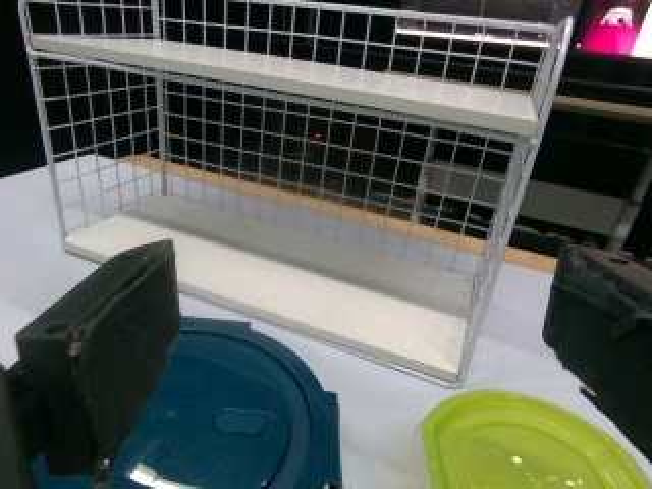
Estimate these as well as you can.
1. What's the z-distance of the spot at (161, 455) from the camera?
18.1 centimetres
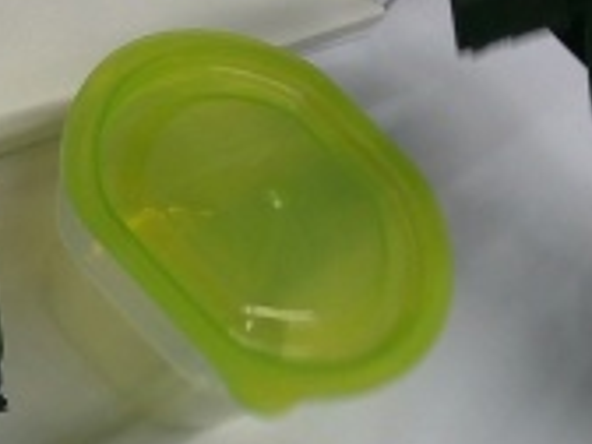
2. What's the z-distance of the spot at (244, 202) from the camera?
18.9 centimetres
